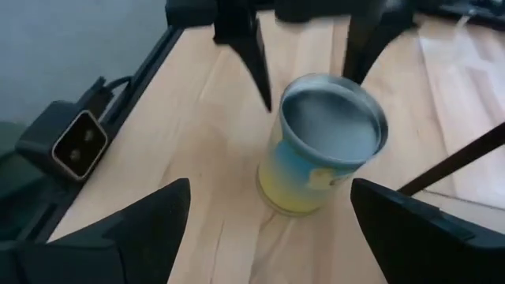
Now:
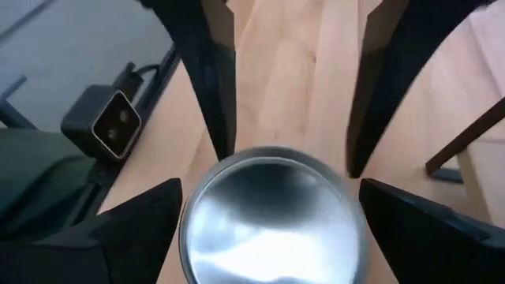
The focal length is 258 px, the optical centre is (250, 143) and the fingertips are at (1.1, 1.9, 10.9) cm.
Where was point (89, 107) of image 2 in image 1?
[50, 127]
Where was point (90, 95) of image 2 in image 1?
[52, 113]
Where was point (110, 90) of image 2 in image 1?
[74, 109]
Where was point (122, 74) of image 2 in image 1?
[89, 91]
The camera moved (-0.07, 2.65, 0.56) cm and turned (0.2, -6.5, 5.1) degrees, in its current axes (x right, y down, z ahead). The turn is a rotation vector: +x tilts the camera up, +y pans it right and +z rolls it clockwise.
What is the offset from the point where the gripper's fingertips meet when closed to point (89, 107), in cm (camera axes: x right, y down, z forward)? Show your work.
In image 1: (50, 127)
Lens distortion: small
Corrected for the turn = (50, 127) rotated by (-0.2, 6.5, -5.1) degrees = (93, 144)
Disparity in y = 144 − 107 = 37 px
Pixels from centre = 144 − 143 = 1 px
Depth = (focal length × move down − pixels from centre × move ahead) / disparity = (258 × 2.65 − 1 × 0.56) / 37 = (683.7 − 0.56) / 37 = 683.14 / 37 = 18.5 cm
Right of the camera ≈ -11.7 cm
Down from the camera ≈ -2.6 cm
From the fingertips = (right, down, depth) − fingertips = (-11.7, -2.6, 18.5) − (1.1, 1.9, 10.9) = (-12.8, -4.5, 7.6) cm
Would the fingertips close on that exact spot? no
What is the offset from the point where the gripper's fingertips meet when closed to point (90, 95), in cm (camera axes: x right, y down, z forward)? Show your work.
In image 1: (52, 113)
Lens distortion: small
Corrected for the turn = (52, 113) rotated by (-0.2, 6.5, -5.1) degrees = (93, 131)
Disparity in y = 131 − 95 = 36 px
Pixels from centre = 131 − 143 = -12 px
Depth = (focal length × move down − pixels from centre × move ahead) / disparity = (258 × 2.65 − (-12) × 0.56) / 36 = (683.7 − (-6.72)) / 36 = 690.42 / 36 = 19.2 cm
Right of the camera ≈ -12.1 cm
Down from the camera ≈ -3.6 cm
From the fingertips = (right, down, depth) − fingertips = (-12.1, -3.6, 19.2) − (1.1, 1.9, 10.9) = (-13.2, -5.5, 8.3) cm
Would the fingertips close on that exact spot? no
